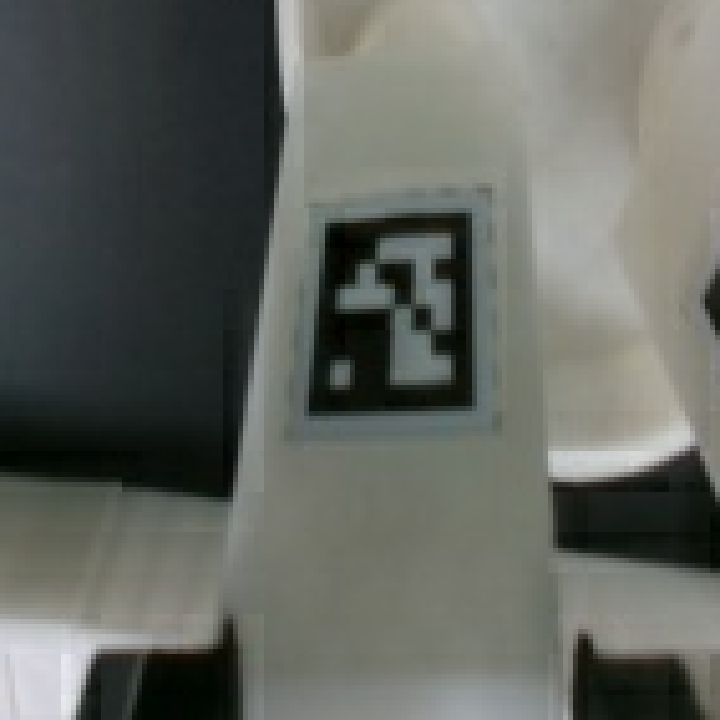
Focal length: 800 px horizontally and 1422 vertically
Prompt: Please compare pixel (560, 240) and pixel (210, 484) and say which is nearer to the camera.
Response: Closer: pixel (560, 240)

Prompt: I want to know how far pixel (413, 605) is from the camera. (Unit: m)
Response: Approximately 0.095 m.

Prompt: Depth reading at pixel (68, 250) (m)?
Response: Depth: 0.183 m.

